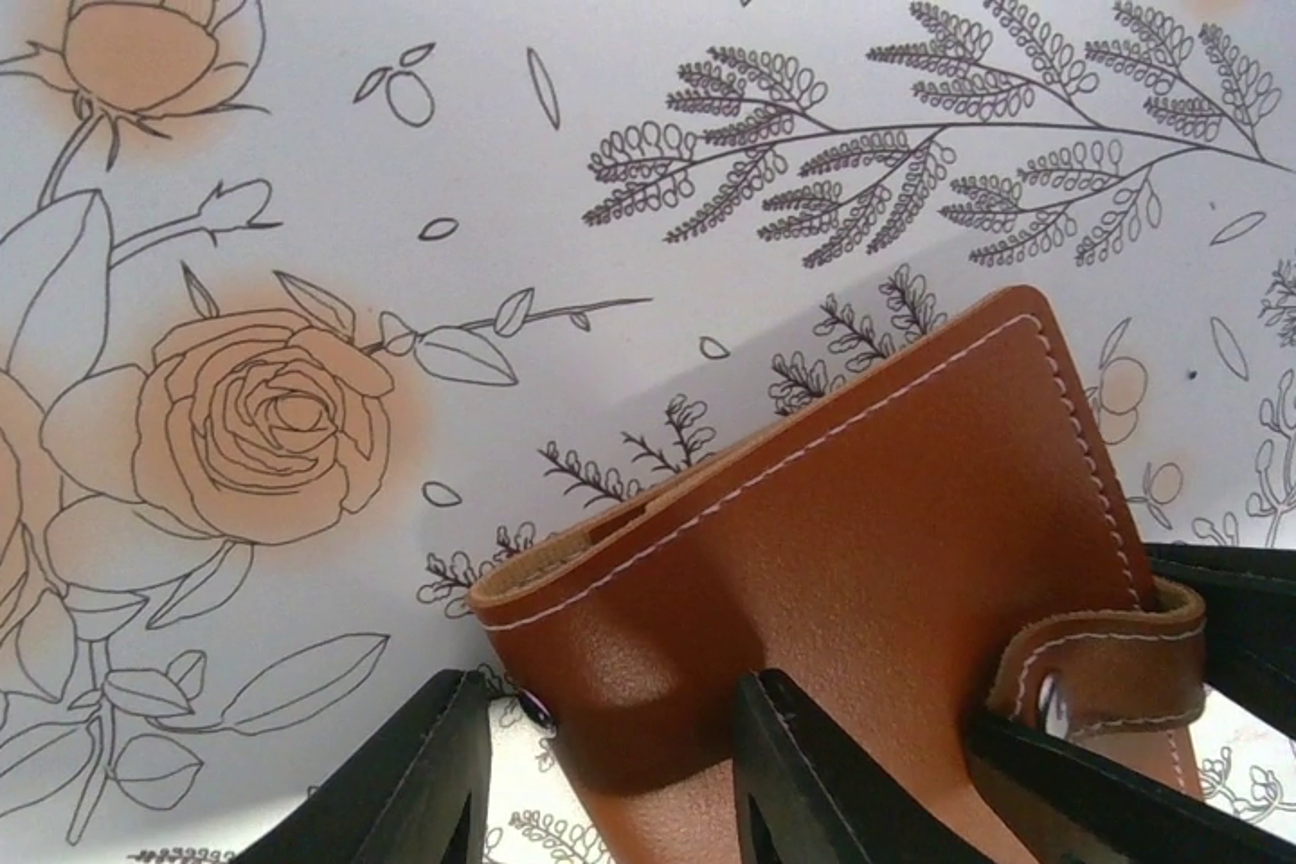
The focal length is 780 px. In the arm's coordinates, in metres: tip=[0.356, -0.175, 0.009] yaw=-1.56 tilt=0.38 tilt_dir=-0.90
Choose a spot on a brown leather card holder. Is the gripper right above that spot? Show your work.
Brown leather card holder: pixel (893, 553)
Going straight down, the gripper lands at: (612, 711)
Gap right in the image ~ 0.034 m
Gap up in the image ~ 0.019 m
Image right, in the arm's axes = (cos(yaw), sin(yaw)) = (cos(-1.56), sin(-1.56)) = (0.011, -1.000)
Image up, in the arm's axes = (-sin(yaw), cos(yaw)) = (1.000, 0.011)
Move = gap right * image right + gap up * image up = 0.034 * (0.011, -1.000) + 0.019 * (1.000, 0.011) = (0.019, -0.034) m
New position = tip + move = (0.356, -0.175) + (0.019, -0.034) = (0.375, -0.209) m
Distance to move = sqrt(0.019**2 + (-0.034)**2) = 0.039 m
Lined up (within 0.02 m)? 0.039 >= 0.02, so no
